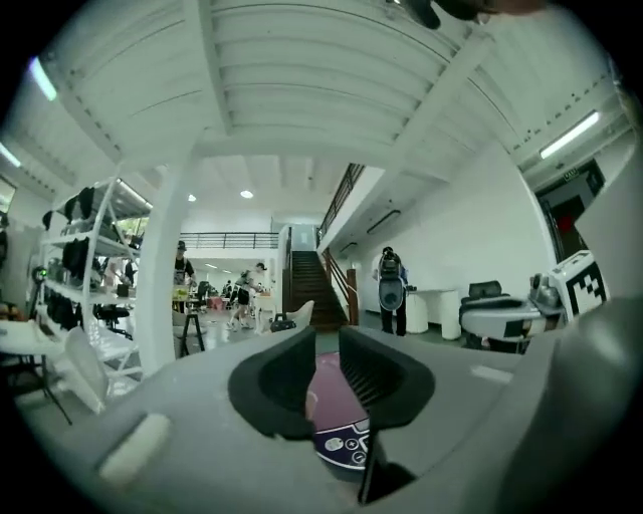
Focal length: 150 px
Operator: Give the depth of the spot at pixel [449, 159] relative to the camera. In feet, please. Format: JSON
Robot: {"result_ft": 5.4}
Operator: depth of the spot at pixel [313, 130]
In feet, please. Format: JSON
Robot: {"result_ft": 4.6}
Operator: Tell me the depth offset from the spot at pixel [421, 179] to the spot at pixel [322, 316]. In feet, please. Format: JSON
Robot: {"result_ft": 4.6}
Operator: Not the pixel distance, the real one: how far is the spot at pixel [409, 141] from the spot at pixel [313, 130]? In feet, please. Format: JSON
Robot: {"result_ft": 3.6}
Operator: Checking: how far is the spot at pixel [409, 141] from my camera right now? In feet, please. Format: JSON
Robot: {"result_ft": 4.5}
